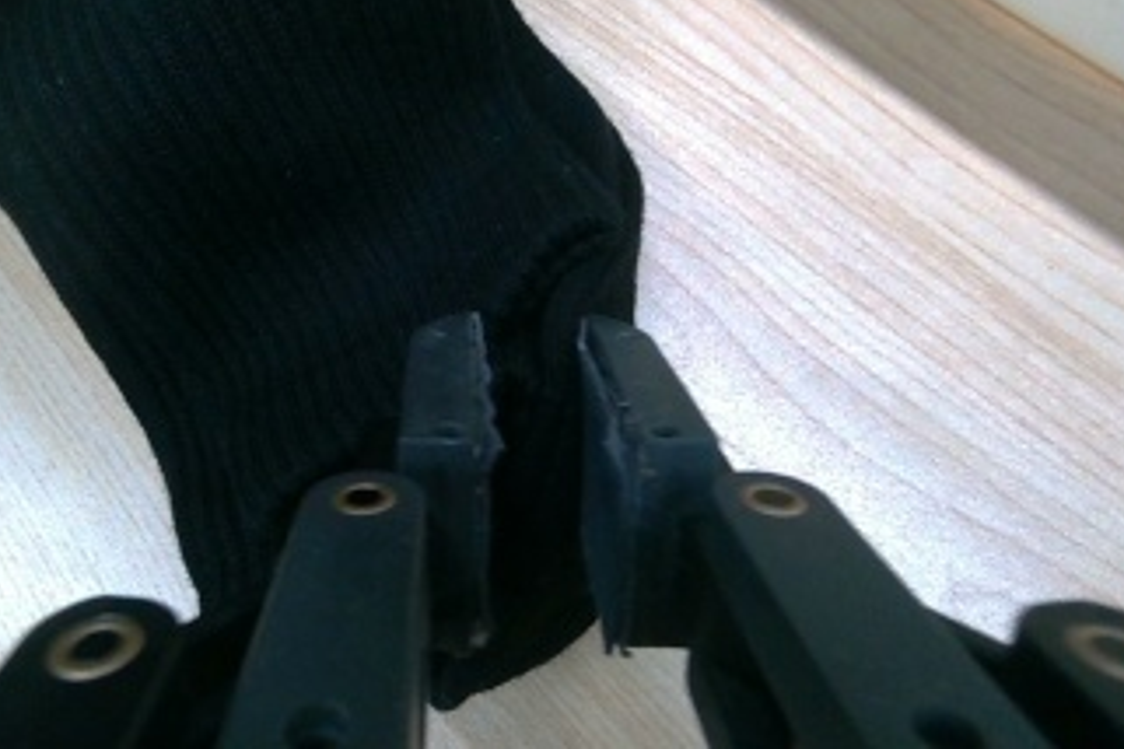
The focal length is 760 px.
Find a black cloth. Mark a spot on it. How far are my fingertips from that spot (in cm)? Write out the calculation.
Where the fingertips would meet: pixel (520, 386), depth ~ 11.2 cm
Black cloth: pixel (295, 155), depth ~ 9.9 cm
Ahead = object depth - fingertip depth = 9.9 - 11.2 = -1.3 cm
Right of the fingertips ~ -3.0 cm
Down from the fingertips ~ -3.1 cm
Distance = sqrt(ahead**2 + right**2 + down**2) = sqrt((-1.3)**2 + (-3.0)**2 + (-3.1)**2) = 4.5 cm
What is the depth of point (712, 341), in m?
0.129
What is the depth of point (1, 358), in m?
0.149
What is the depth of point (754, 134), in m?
0.136
